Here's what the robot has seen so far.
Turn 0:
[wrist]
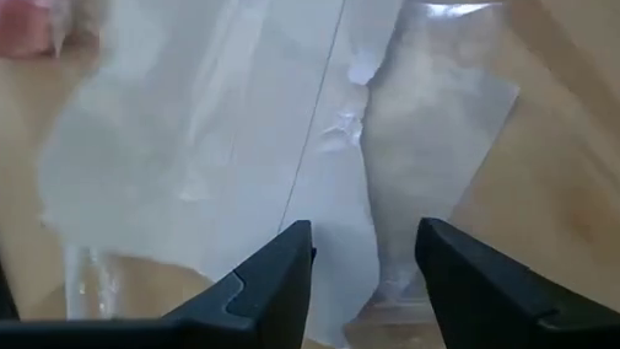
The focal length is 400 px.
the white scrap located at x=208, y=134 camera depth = 14 centimeters
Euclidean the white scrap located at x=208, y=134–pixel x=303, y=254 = 7 centimeters
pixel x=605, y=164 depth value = 9 centimeters
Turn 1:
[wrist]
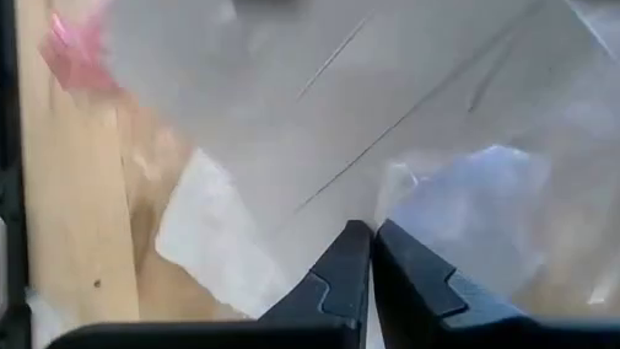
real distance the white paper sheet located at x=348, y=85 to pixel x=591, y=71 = 7 centimeters
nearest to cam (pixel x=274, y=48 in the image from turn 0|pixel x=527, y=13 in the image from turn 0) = Pixel x=527, y=13 in the image from turn 0
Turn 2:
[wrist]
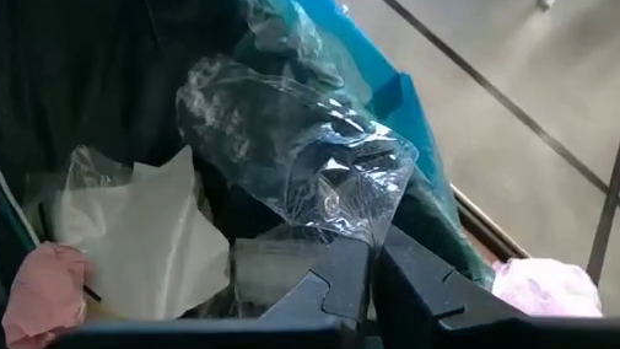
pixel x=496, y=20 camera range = 232 centimeters
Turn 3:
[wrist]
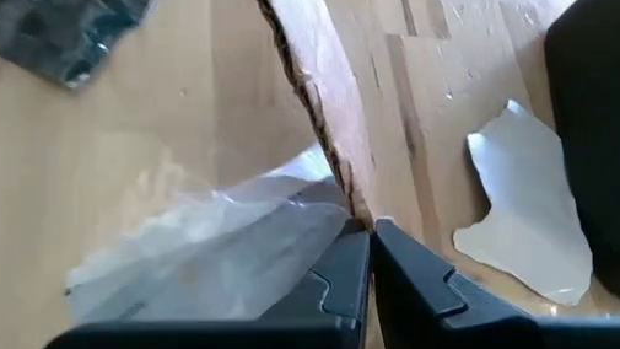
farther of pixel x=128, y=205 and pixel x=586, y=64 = Pixel x=586, y=64
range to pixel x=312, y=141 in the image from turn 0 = 12 centimeters
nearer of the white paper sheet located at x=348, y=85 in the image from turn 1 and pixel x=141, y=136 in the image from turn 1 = The white paper sheet located at x=348, y=85 in the image from turn 1
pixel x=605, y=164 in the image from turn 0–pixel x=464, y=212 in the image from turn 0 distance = 3 centimeters
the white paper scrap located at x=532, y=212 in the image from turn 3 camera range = 19 centimeters
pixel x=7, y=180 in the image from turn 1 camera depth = 18 centimeters
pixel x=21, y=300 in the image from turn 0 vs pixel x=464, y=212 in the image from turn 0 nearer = Pixel x=464, y=212 in the image from turn 0
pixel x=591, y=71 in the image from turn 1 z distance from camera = 11 centimeters
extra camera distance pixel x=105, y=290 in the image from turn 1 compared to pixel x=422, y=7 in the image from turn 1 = 3 centimeters
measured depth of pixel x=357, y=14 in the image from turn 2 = 192 centimeters
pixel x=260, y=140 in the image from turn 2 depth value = 15 centimeters
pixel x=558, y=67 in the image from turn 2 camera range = 233 centimeters
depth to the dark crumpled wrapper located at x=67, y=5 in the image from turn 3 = 17 centimeters
